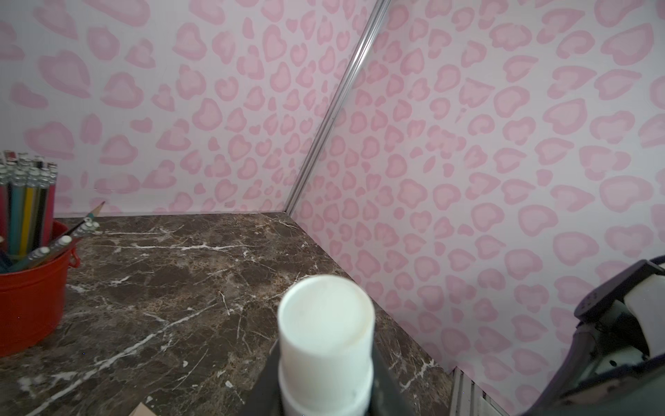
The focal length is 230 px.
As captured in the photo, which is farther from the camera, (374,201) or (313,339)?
(374,201)

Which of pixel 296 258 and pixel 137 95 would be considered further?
pixel 296 258

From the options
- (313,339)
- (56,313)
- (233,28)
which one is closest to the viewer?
(313,339)

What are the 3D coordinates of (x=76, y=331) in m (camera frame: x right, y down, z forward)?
(-0.323, 0.152, 0.303)

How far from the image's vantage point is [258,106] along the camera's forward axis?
64.4 centimetres

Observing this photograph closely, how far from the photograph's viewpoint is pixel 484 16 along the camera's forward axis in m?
0.62

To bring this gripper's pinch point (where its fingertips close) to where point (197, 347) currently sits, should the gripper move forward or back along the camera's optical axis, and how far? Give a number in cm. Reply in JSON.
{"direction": "forward", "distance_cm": 26.4}

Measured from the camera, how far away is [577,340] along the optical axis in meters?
0.37

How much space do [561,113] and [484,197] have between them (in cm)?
23.0

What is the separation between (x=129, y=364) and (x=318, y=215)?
66.4cm

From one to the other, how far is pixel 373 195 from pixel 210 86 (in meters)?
0.54

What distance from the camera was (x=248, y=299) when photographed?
18.95 inches

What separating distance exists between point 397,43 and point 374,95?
15.6 cm

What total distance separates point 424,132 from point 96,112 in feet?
2.51

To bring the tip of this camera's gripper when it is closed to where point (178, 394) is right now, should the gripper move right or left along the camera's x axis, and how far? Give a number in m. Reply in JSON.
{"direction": "left", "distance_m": 0.188}

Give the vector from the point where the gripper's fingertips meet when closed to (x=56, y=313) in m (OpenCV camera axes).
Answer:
(-0.332, 0.073, 0.195)

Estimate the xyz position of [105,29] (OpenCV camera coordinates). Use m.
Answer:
(-0.355, -0.272, 0.378)

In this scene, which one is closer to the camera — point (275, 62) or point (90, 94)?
point (90, 94)

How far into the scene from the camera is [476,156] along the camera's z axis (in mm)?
625

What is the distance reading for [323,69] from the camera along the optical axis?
0.74m

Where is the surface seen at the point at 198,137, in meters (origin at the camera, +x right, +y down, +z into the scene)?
(-0.305, -0.160, 0.569)

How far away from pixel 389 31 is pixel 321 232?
26.63 inches

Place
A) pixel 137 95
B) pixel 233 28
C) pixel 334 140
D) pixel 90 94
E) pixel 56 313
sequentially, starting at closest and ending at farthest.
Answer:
pixel 56 313, pixel 90 94, pixel 137 95, pixel 233 28, pixel 334 140

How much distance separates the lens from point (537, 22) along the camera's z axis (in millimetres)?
559

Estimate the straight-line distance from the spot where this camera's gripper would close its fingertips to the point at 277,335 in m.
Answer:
0.40

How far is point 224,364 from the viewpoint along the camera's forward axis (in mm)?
357

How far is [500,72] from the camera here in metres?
0.60
